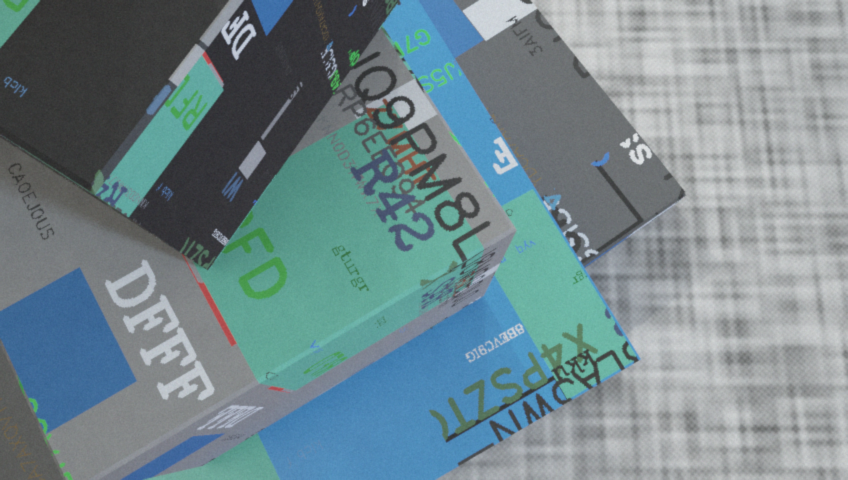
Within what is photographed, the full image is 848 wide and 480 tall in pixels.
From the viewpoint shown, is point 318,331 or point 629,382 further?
point 629,382

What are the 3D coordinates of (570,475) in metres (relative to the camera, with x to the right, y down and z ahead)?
(0.048, 0.078, 0.239)

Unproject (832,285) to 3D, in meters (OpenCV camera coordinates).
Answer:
(0.143, 0.016, 0.254)

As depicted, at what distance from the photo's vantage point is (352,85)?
14.4 cm

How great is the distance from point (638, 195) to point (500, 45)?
0.072m

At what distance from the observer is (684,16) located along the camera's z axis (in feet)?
0.914

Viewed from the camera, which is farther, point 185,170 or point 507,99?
point 507,99

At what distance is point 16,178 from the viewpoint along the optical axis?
139mm

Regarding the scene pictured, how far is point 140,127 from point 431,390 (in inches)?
5.35

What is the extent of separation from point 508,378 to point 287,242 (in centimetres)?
9.6

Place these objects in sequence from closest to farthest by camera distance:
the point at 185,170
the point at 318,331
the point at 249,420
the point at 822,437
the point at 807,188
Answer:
the point at 185,170, the point at 318,331, the point at 249,420, the point at 822,437, the point at 807,188

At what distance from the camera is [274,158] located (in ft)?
0.436

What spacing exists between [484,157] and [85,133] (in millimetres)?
148

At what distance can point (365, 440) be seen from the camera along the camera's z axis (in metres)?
0.204

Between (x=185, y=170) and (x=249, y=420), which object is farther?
(x=249, y=420)

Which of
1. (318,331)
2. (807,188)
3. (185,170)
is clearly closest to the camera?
(185,170)

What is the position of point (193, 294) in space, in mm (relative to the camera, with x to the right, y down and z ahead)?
(-43, 10, 134)

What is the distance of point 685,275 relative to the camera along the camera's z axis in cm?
25.5

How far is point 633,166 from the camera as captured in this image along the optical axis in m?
0.250

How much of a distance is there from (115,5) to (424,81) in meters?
0.144

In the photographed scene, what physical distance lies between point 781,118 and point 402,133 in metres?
0.189

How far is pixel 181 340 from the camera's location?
0.132 meters

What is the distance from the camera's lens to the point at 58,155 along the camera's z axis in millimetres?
88
